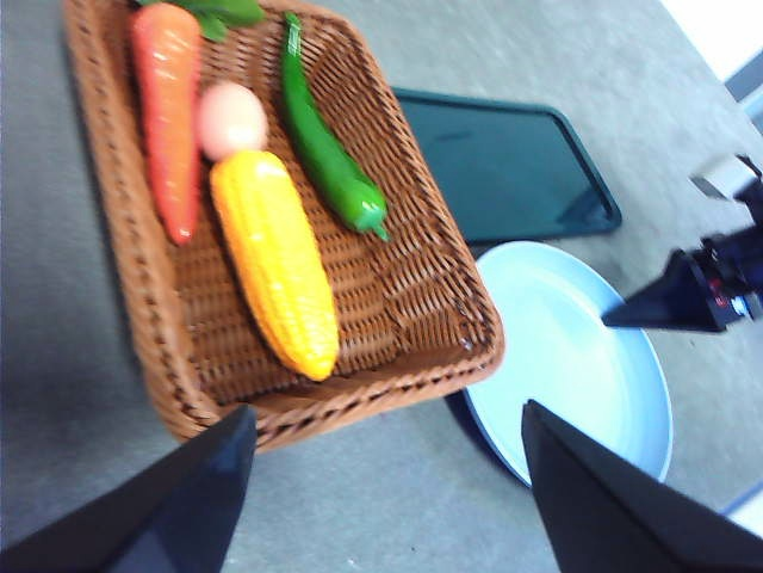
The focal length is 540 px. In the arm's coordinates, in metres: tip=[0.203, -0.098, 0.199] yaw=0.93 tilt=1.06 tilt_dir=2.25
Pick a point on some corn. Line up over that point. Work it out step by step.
Corn: at (278, 256)
Going straight down, the gripper lands at: (232, 565)
Offset right in the image ≈ -0.013 m, ignoring height (the point only appears right of the landing spot because of the viewpoint)
Offset up in the image ≈ 0.135 m
Image right, in the arm's axes = (cos(yaw), sin(yaw)) = (cos(0.93), sin(0.93)) = (0.598, 0.802)
Image up, in the arm's axes = (-sin(yaw), cos(yaw)) = (-0.802, 0.598)
Move = offset right × image right + offset up × image up = -0.013 × (0.598, 0.802) + 0.135 × (-0.802, 0.598) = (-0.116, 0.070) m
Goal = tip + move = (0.203, -0.098) + (-0.116, 0.070) = (0.087, -0.028) m
Distance to move = √((-0.116)² + 0.070²) = 0.135 m
Already lined up (within 0.02 m)? 0.135 ≥ 0.02, so no
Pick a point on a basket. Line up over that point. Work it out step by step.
Basket: at (454, 312)
Going straight down, the gripper lands at: (232, 565)
Offset right in the image ≈ 0.102 m
Offset up in the image ≈ 0.140 m
Image right, in the arm's axes = (cos(yaw), sin(yaw)) = (cos(0.93), sin(0.93)) = (0.598, 0.802)
Image up, in the arm's axes = (-sin(yaw), cos(yaw)) = (-0.802, 0.598)
Move = offset right × image right + offset up × image up = 0.102 × (0.598, 0.802) + 0.140 × (-0.802, 0.598) = (-0.051, 0.166) m
Goal = tip + move = (0.203, -0.098) + (-0.051, 0.166) = (0.152, 0.068) m
Distance to move = √((-0.051)² + 0.166²) = 0.174 m
Already lined up (within 0.02 m)? 0.174 ≥ 0.02, so no
